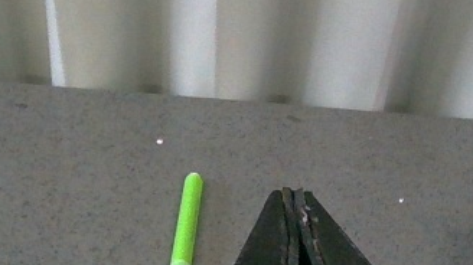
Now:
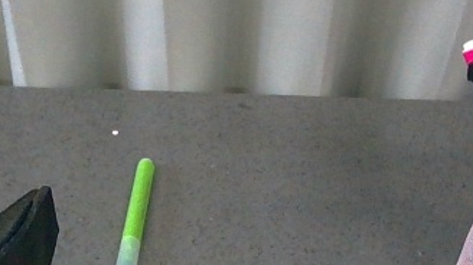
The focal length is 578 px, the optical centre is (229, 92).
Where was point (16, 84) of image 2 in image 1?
[55, 83]
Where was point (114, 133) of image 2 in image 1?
[159, 142]
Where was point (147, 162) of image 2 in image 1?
[196, 176]
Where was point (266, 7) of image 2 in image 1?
[323, 16]
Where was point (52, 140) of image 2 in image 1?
[94, 147]
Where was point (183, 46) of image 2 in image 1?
[233, 53]
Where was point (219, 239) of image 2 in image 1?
out of view
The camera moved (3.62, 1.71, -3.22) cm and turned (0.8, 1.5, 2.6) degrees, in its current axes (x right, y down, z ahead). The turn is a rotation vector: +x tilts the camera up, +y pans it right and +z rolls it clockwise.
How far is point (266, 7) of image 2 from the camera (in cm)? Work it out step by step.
Match in image 1: (323, 16)
Lens distortion: small
With the camera's turn undone = (323, 16) rotated by (-0.8, -1.5, -2.6) degrees = (304, 21)
Disparity in x = 304 - 266 = 38 px
Pixels from centre = 304 - 229 = 75 px
Depth = (focal length · move right - pixels from centre · move ahead) / disparity = (578 · 3.62 - 75 · (-3.22)) / 38 = (2092.36 - (-241.5)) / 38 = 2333.86 / 38 = 61.4 cm
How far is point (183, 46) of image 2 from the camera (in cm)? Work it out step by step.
Match in image 1: (233, 53)
Lens distortion: small
With the camera's turn undone = (233, 53) rotated by (-0.8, -1.5, -2.6) degrees = (216, 61)
Disparity in x = 216 - 183 = 33 px
Pixels from centre = 216 - 229 = -13 px
Depth = (focal length · move right - pixels from centre · move ahead) / disparity = (578 · 3.62 - (-13) · (-3.22)) / 33 = (2092.36 - 41.86) / 33 = 2050.5 / 33 = 62.1 cm
